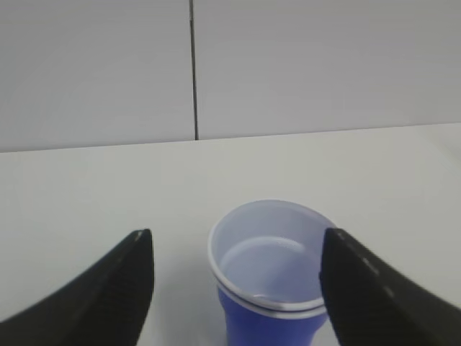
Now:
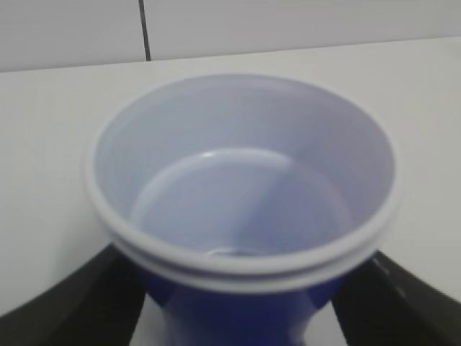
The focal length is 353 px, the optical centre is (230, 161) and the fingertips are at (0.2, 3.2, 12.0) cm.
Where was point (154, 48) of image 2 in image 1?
[202, 130]
